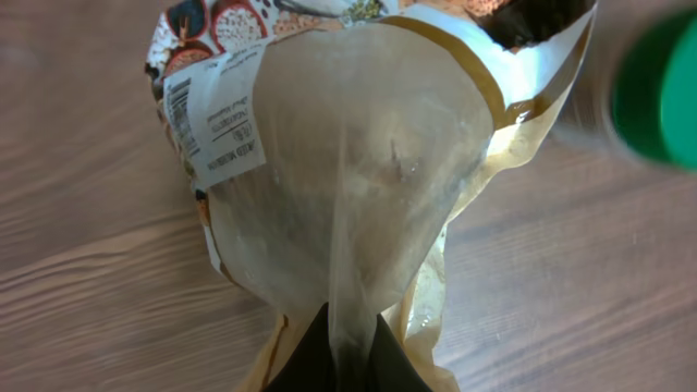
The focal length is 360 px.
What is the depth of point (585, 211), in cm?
22.4
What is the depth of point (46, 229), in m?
0.215
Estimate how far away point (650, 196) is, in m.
0.223
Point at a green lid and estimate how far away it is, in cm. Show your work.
Location: (655, 92)
Endpoints: (654, 27), (654, 159)
Span in the image = 159 - 27 = 132 px
Actual span: about 4.8 cm
Distance from the camera = focal length * actual span / span in the image = 360 * 4.8 / 132 = 13.1 cm
